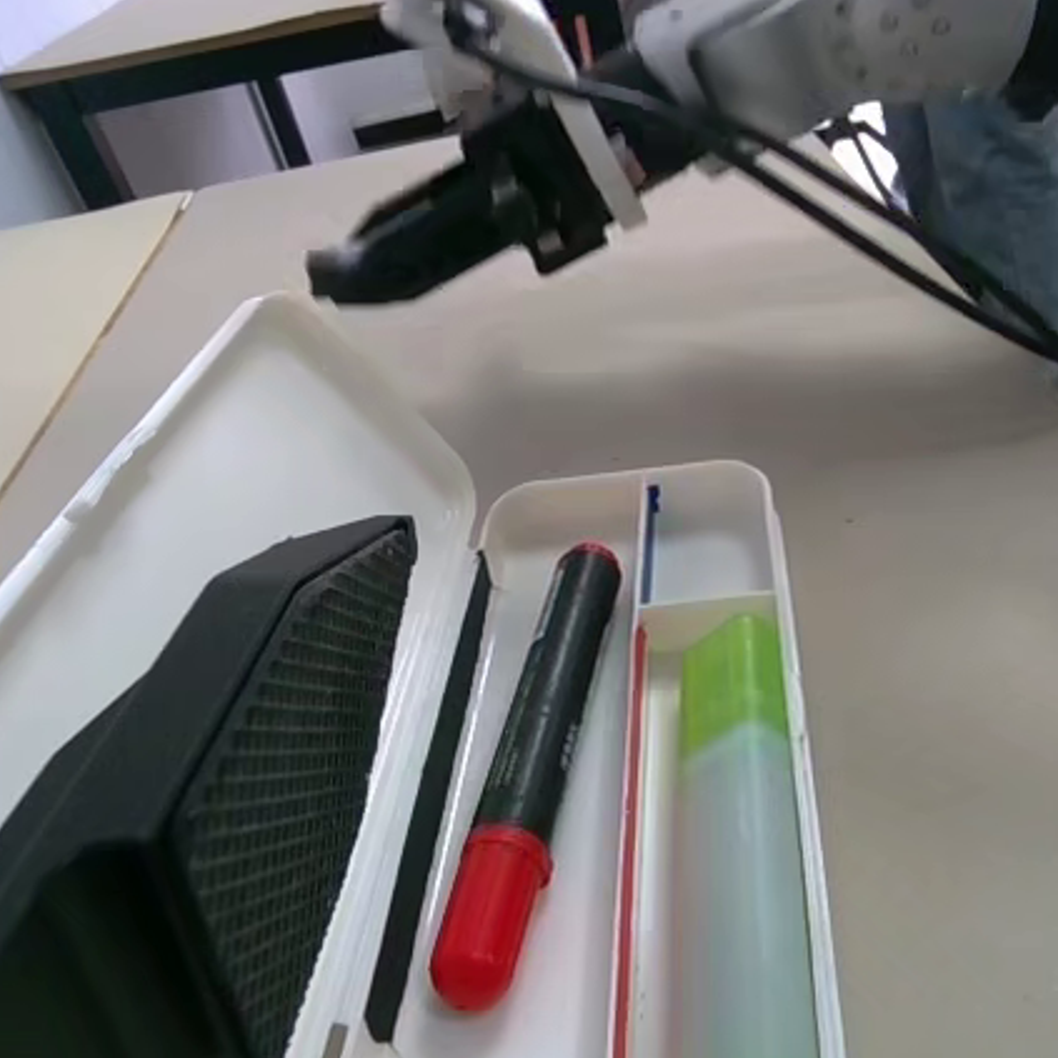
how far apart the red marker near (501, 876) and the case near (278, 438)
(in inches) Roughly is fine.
Close to 5 inches.
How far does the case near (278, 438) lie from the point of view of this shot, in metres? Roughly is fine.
About 0.25 metres from the camera.
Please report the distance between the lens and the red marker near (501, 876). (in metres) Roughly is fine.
Looks like 0.20 metres.
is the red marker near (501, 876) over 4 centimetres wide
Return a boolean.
False
